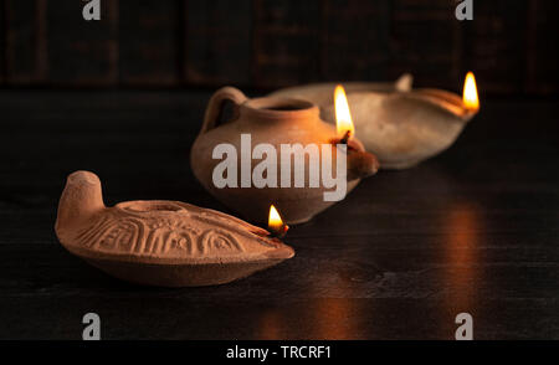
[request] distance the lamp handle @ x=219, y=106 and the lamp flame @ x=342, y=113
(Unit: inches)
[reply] about 2.9 inches
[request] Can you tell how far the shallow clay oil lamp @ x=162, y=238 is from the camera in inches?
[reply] about 23.1 inches
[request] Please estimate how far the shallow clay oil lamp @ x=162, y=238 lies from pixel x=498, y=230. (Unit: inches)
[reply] about 7.7 inches
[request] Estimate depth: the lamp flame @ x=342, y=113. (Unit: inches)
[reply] about 27.1 inches
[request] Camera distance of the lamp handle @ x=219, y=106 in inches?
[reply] about 28.6 inches
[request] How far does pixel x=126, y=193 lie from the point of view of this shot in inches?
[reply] about 29.8 inches
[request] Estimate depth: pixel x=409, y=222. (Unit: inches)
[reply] about 28.0 inches
